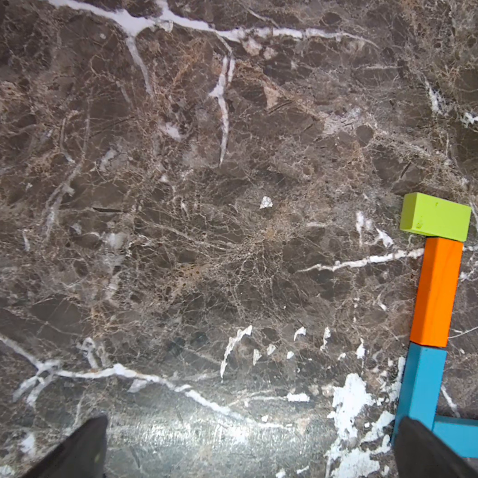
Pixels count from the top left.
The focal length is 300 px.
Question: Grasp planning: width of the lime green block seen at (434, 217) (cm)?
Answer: Around 3.1 centimetres

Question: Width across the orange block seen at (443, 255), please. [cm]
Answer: Around 3.4 centimetres

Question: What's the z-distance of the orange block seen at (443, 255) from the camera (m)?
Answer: Around 0.265 metres

